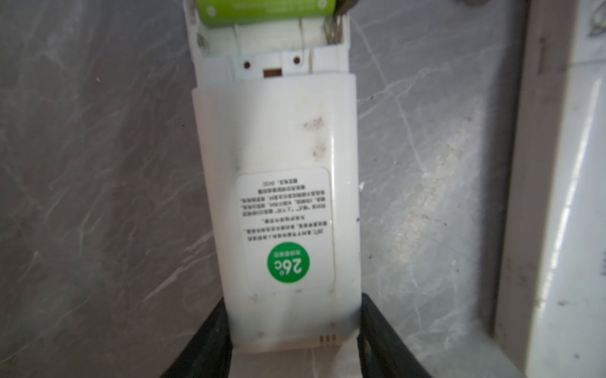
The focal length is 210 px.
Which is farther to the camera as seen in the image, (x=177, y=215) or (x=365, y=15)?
(x=177, y=215)

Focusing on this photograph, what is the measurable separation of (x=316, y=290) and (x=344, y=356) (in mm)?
54

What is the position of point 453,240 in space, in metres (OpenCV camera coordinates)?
(0.064, 0.021, 0.086)

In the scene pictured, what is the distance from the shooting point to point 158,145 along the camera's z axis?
0.096 meters

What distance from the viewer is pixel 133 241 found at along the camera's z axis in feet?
0.354

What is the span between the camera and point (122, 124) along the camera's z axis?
0.315 ft

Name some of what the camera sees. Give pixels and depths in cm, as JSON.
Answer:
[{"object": "remote", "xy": [279, 130], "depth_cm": 6.9}]

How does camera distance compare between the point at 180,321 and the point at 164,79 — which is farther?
the point at 180,321

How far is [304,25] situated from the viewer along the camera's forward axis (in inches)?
2.80

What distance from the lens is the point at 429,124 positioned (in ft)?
0.259

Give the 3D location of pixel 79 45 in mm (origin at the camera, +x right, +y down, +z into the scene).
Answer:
(-93, -57, 92)

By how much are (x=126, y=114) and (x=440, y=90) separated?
0.423 feet

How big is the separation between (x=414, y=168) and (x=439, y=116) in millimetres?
19

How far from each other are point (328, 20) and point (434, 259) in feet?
0.312

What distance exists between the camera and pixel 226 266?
76 millimetres

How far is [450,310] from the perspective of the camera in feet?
0.304

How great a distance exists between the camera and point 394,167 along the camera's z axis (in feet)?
0.274
